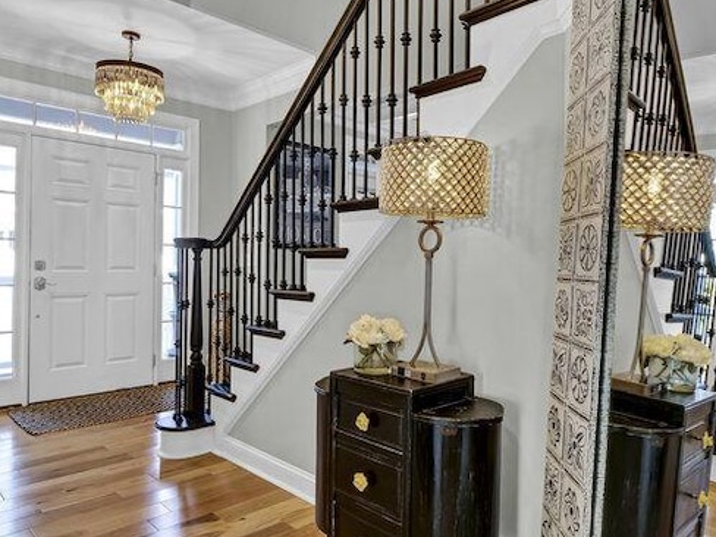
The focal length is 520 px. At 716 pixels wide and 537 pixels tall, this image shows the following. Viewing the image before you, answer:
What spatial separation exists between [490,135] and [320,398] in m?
1.17

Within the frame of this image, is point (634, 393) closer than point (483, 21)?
Yes

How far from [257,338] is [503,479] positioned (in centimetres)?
162

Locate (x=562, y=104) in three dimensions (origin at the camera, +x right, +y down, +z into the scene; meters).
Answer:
(0.65, -0.52, 1.59)

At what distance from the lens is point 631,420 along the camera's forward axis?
99cm

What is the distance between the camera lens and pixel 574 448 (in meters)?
1.13

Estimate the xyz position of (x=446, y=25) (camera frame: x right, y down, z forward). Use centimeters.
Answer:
(66, -178, 375)

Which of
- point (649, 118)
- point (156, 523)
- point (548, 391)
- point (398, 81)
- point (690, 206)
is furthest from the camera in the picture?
point (398, 81)

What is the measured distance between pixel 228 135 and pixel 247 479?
333 centimetres

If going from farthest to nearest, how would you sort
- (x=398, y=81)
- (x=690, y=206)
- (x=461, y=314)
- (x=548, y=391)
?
(x=398, y=81)
(x=461, y=314)
(x=548, y=391)
(x=690, y=206)

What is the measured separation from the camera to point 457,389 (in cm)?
172

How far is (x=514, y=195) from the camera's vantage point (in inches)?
68.4

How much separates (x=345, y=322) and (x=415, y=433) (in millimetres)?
934

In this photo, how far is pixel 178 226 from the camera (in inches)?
191

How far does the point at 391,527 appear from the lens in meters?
1.64

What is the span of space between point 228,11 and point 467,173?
101 inches

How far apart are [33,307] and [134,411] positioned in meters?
1.11

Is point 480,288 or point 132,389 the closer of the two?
point 480,288

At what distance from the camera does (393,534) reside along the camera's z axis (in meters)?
1.63

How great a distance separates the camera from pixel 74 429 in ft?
11.9

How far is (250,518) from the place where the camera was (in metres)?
2.46

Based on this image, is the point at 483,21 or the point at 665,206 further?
the point at 483,21

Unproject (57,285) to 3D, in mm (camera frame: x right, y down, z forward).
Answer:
(-2338, 133, 4264)
